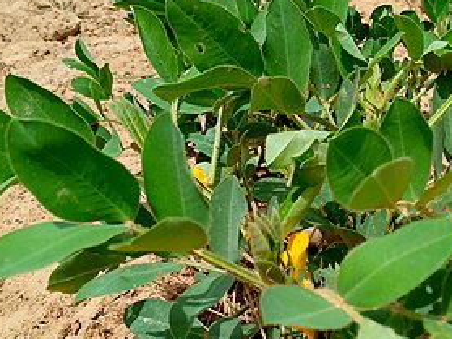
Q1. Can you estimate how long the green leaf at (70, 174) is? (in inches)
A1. 2.1in

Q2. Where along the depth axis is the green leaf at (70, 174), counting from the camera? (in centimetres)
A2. 38.1cm

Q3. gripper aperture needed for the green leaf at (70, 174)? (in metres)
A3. 0.028m

